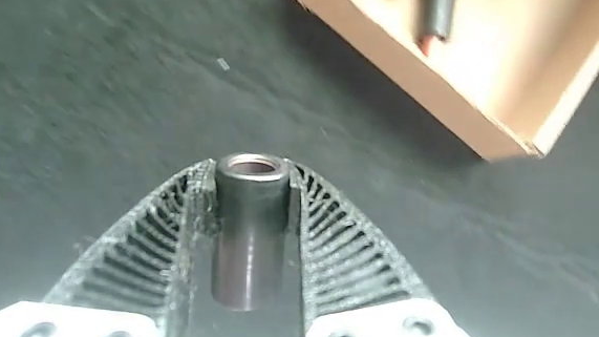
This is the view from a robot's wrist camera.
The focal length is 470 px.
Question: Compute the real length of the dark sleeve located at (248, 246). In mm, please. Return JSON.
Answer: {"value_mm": 40}

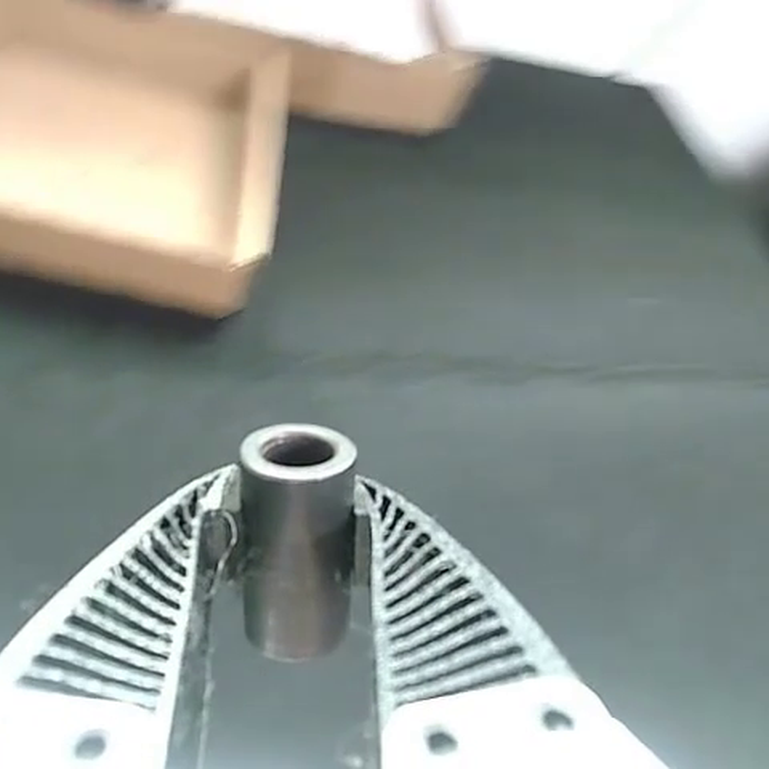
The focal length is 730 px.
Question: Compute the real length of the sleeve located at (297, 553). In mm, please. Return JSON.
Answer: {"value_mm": 42}

